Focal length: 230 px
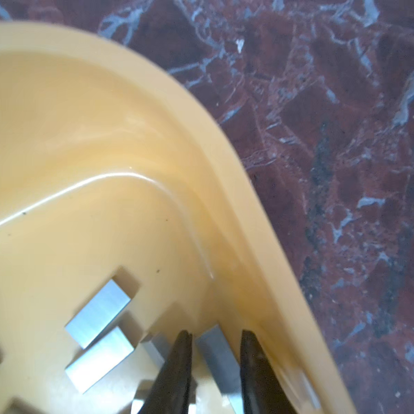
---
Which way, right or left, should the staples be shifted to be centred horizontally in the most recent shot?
right
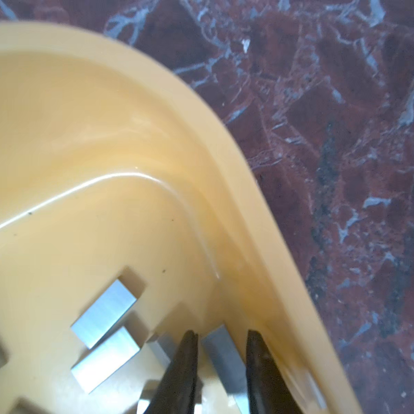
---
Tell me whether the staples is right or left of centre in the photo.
left
